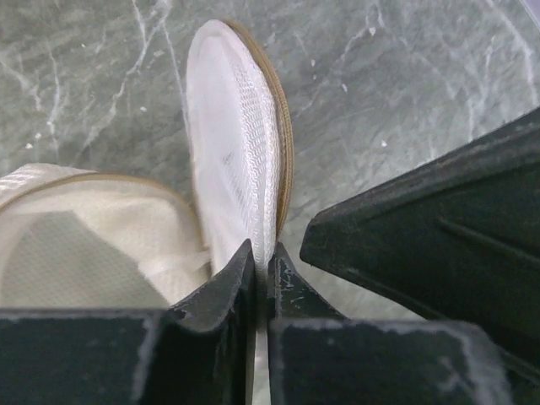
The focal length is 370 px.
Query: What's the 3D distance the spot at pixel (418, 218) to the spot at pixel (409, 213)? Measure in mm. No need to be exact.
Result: Somewhere around 2 mm.
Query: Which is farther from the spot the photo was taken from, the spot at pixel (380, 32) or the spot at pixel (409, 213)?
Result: The spot at pixel (380, 32) is further away.
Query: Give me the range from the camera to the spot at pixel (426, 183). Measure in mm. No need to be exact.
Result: It's roughly 81 mm from the lens.
